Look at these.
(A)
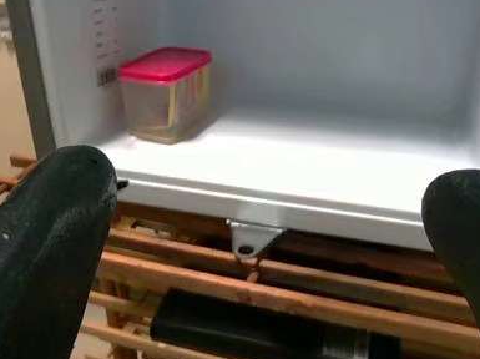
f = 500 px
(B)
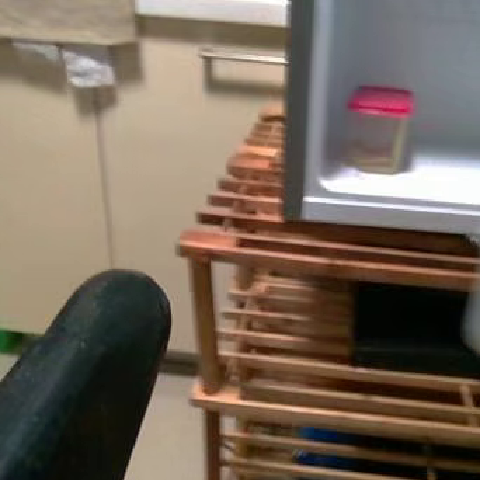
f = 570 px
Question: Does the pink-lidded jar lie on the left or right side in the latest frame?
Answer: right

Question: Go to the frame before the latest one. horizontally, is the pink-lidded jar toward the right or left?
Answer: left

